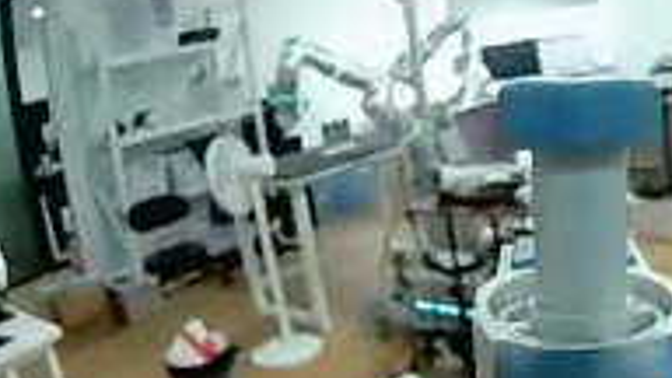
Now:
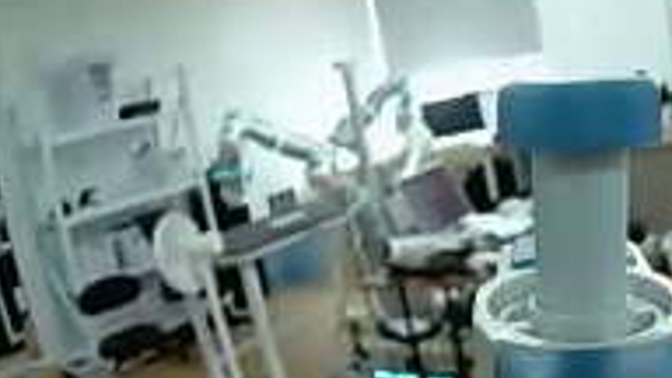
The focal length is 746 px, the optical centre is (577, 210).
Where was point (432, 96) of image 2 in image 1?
[491, 39]
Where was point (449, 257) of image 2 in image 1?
[498, 188]
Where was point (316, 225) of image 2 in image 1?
[368, 156]
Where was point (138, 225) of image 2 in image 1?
[190, 149]
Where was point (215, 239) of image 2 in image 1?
[267, 162]
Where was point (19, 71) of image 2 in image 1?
out of view
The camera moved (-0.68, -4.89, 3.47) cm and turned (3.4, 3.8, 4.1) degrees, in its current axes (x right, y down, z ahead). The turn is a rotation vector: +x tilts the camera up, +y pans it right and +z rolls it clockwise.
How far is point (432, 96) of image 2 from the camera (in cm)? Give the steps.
Match in image 1: (491, 39)
Lens distortion: small
Without the rotation = (491, 39) rotated by (-3.4, -3.8, -4.1) degrees = (431, 92)
Disparity in y = 92 - 96 = -4 px, too small to triangulate
Estimated depth ≈ 624.4 cm
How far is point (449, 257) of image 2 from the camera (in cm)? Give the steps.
Match in image 1: (498, 188)
Lens distortion: small
Without the rotation = (498, 188) rotated by (-3.4, -3.8, -4.1) degrees = (448, 240)
Disparity in y = 240 - 257 = -17 px
Pixels from centre = 240 - 210 = 30 px
Depth = (focal length × move down - pixels from centre × move ahead) / disparity = (746 × (-4.89) - 30 × 3.47) / (-17) = (-3647.94 - 104.1) / (-17) = -3752.04 / (-17) = 220.7 cm
